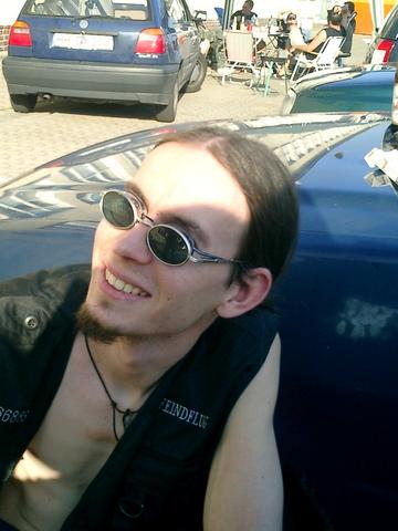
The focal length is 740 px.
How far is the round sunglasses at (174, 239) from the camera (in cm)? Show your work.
Endpoints: (106, 191), (218, 263)
Real span ≈ 13.4 cm
Span in the image = √((218 − 106)² + (263 − 191)²) = 133 px
Distance from the camera = focal length × real span / span in the image = 740 × 13.4 / 133 = 74.6 cm
